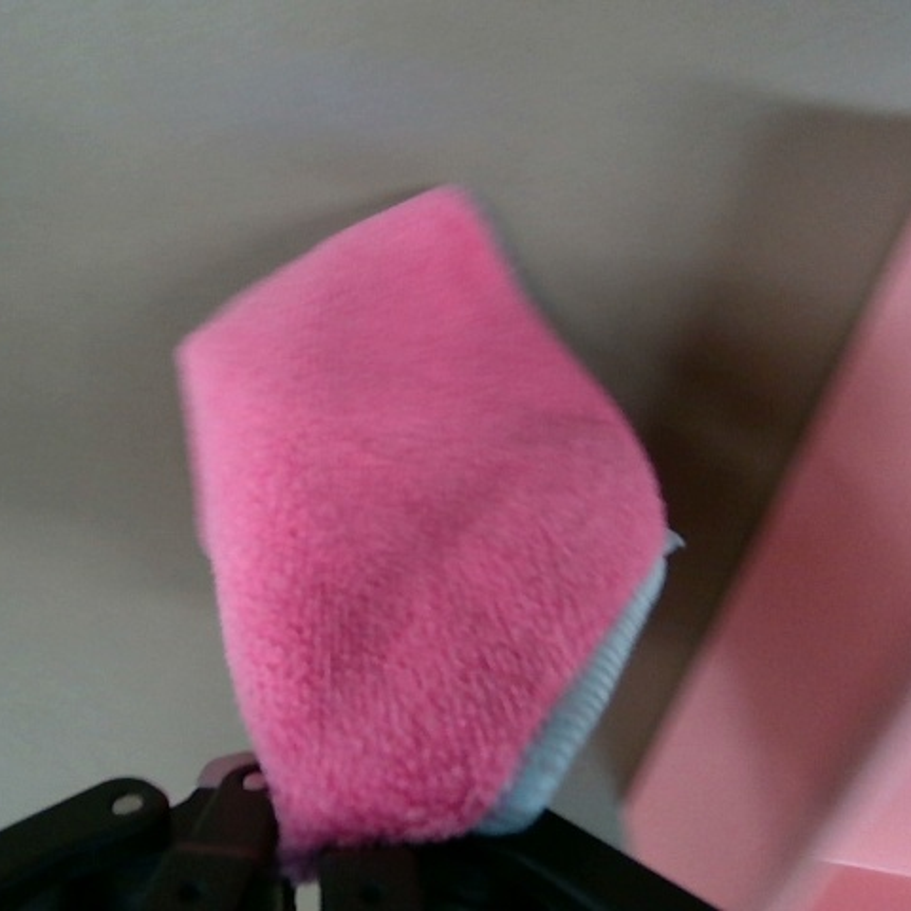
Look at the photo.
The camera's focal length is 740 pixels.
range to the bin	197 mm
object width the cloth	87 mm
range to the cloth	135 mm
